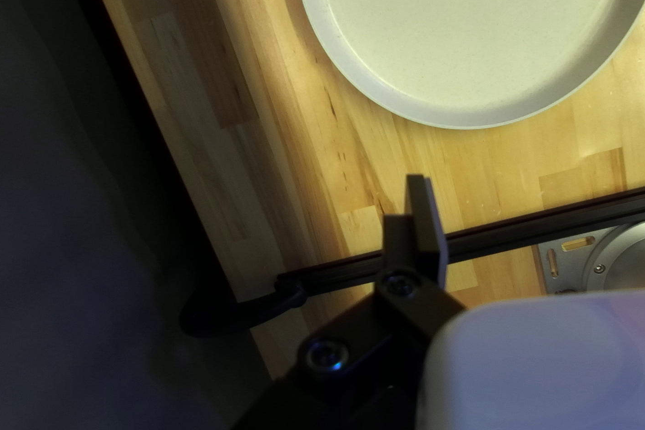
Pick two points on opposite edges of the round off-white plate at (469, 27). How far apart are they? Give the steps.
True size: about 22.4 cm
Edge pixels: (316, 33), (627, 33)
Size in pixels = 627 - 316 = 311 px
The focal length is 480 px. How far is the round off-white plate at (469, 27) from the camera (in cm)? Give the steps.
Distance from the camera = focal length * true size / size in pixels = 480 * 22.4 / 311 = 34.6 cm
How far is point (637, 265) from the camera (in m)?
0.39
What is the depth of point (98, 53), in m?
0.47
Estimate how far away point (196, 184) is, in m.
0.42
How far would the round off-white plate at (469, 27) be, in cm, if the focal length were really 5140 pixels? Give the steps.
Distance from the camera = focal length * true size / size in pixels = 5140 * 22.4 / 311 = 370.2 cm
